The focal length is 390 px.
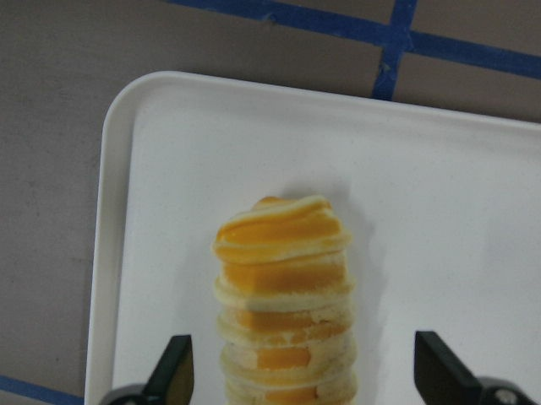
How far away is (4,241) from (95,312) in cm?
6.8

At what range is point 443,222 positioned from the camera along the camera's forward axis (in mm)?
194

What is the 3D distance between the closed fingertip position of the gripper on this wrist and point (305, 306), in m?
0.016

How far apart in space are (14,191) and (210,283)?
0.119 m

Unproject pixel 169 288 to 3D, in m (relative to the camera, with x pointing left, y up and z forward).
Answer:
(0.056, -0.047, 0.214)

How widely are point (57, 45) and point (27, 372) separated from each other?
18.9cm

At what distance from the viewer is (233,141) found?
0.648ft

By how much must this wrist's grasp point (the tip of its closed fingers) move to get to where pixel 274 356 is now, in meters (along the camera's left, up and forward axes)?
(0.011, -0.009, 0.009)

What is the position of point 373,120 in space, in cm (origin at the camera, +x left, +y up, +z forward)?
(-4.8, 4.0, 18.8)

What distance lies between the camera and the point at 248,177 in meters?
0.200

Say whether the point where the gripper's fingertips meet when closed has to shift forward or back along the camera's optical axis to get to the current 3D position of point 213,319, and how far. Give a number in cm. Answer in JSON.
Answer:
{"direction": "forward", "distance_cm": 5.4}

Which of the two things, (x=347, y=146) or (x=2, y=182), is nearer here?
(x=347, y=146)

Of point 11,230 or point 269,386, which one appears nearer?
point 269,386

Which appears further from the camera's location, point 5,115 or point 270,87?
point 5,115

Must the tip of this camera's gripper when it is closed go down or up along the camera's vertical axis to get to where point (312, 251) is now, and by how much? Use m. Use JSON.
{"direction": "up", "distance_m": 0.036}

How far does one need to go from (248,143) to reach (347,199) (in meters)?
0.057

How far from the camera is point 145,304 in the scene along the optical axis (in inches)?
8.53

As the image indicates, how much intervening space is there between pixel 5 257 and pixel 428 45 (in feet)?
0.824

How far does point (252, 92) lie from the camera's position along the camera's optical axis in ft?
0.625

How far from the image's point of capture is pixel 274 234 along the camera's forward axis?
17.0 cm

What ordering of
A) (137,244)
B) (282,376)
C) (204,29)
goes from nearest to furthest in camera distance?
1. (282,376)
2. (204,29)
3. (137,244)

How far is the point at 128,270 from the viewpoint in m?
0.214

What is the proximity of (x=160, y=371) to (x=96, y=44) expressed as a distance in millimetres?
162

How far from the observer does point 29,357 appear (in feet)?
0.761

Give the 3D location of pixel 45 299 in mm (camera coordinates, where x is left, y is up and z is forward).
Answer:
(130, -55, 224)

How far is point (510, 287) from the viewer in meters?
0.196

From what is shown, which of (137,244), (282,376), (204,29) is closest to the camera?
(282,376)
